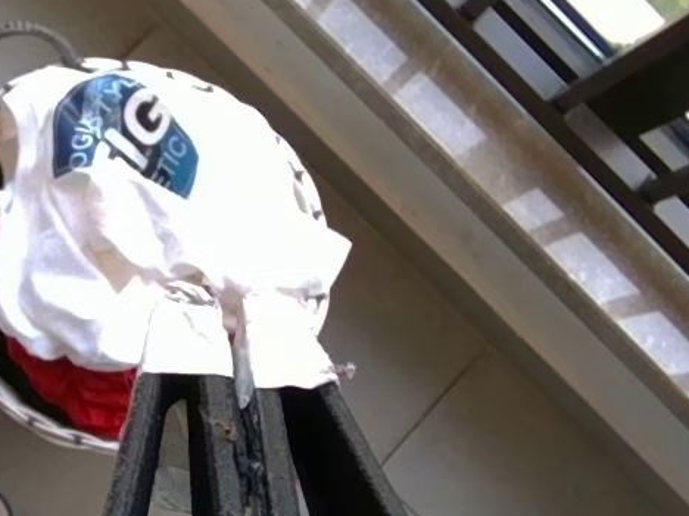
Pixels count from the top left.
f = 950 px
### Is distance camera to point [574, 391] smaller than 60 centimeters?
No

### From the camera, how far is point [532, 378]? In centimetres, please.
138.2 centimeters

### Looking at this photo, what's the depth of the red garment near [68, 385]? In centimetres, please.
83.1 centimeters

### Give the depth of point [485, 147] relative to the camera. In centimetres, please.
109.8 centimeters

### What's the straight distance from the red garment near [68, 385] over to point [649, 141]? In centimetres, please.
64.7 centimeters

### Roughly how much farther back than point [39, 343] is point [649, 141]? In centimetres, please.
28.6 centimeters

### Could you estimate how far point [545, 330] is from the camera? In centimetres, please.
124.0 centimeters

